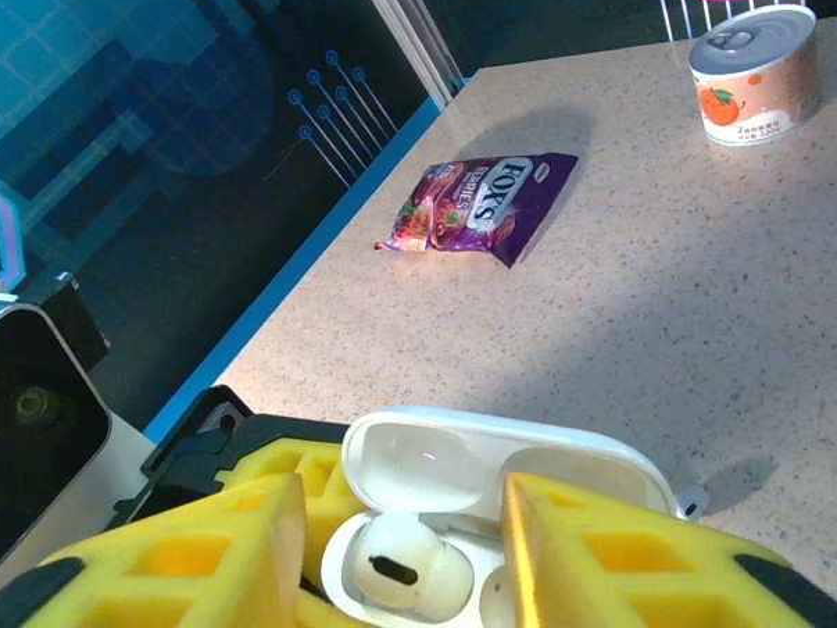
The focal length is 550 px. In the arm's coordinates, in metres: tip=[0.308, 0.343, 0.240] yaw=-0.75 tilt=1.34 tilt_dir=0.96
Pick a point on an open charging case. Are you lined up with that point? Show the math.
Open charging case: at (428, 459)
Spot straight below the gripper: (424, 519)
Gap right in the picture ~ 0.003 m
Gap up in the picture ~ 0.010 m
Picture right, in the arm's axes = (cos(yaw), sin(yaw)) = (cos(-0.75), sin(-0.75)) = (0.732, -0.682)
Picture up, in the arm's axes = (-sin(yaw), cos(yaw)) = (0.682, 0.732)
Move = gap right * picture right + gap up * picture up = 0.003 * (0.732, -0.682) + 0.010 * (0.682, 0.732) = (0.009, 0.005) m
New position = tip + move = (0.308, 0.343) + (0.009, 0.005) = (0.317, 0.348) m
Length of the move = sqrt(0.009**2 + 0.005**2) = 0.010 m
Lined up (within 0.02 m)? 0.010 < 0.02, so yes
